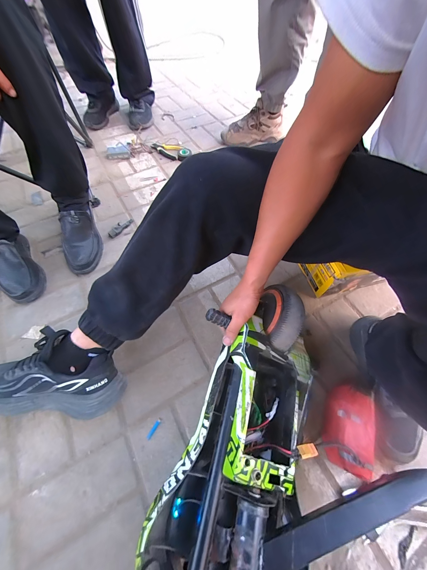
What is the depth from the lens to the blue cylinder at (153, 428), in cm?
41.7
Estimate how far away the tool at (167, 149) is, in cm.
89.9
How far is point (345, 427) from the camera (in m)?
0.361
